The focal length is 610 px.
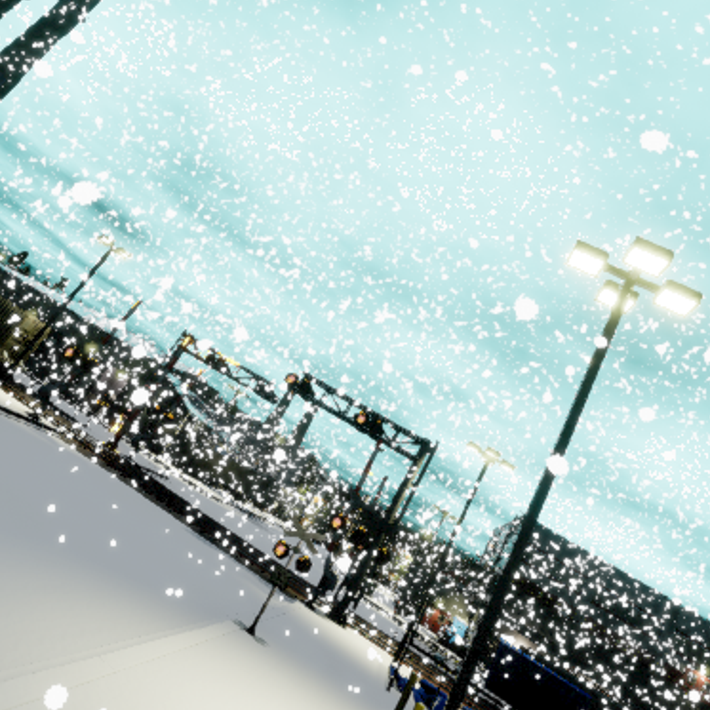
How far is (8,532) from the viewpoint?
13.1 m

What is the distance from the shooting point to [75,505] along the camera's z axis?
64.2ft

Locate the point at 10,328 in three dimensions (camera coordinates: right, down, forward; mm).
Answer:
(-19908, -1918, 35764)

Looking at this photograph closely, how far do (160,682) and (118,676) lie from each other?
92 centimetres

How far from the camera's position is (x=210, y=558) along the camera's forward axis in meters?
26.2

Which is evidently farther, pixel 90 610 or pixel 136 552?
pixel 136 552

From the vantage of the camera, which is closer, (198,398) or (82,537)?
(82,537)

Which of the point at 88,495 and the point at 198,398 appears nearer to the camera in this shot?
the point at 88,495

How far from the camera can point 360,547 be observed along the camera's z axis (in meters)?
29.4

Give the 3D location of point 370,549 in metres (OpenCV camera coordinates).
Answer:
(0.73, 8.46, 29.83)

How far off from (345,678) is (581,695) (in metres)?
13.8

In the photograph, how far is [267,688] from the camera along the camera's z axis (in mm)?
13099

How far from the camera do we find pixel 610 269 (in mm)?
11798

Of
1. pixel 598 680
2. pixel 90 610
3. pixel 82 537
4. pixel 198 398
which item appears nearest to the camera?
pixel 90 610

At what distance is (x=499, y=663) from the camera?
91.8ft

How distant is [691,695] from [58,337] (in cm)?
7248

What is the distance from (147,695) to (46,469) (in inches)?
603

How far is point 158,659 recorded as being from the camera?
424 inches

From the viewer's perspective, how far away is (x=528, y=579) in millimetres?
68321

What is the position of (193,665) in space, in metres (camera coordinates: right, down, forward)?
(-2.76, 5.13, 11.57)

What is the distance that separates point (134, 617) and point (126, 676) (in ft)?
12.9

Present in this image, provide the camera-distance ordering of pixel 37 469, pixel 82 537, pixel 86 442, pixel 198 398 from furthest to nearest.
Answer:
pixel 198 398, pixel 86 442, pixel 37 469, pixel 82 537

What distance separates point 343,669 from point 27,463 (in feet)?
39.2
